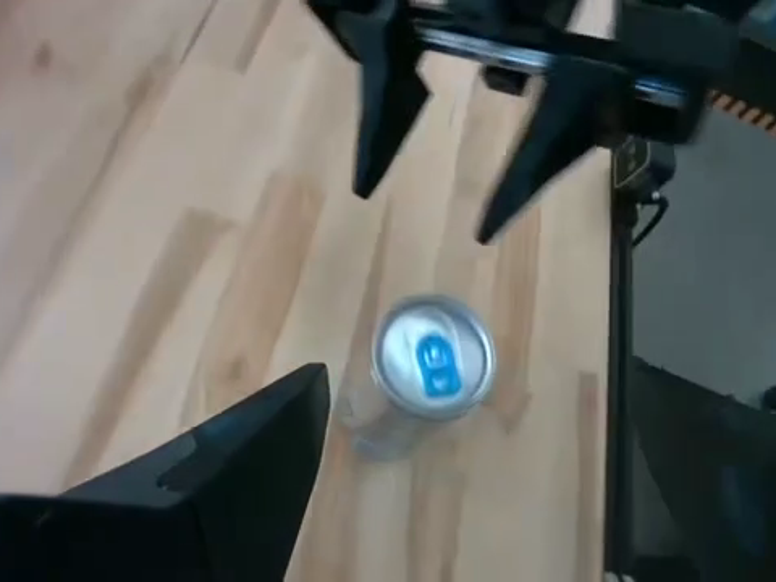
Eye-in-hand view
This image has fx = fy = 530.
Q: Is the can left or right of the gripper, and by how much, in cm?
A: About 1.0 cm to the left.
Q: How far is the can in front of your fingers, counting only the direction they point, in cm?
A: About 9.6 cm.
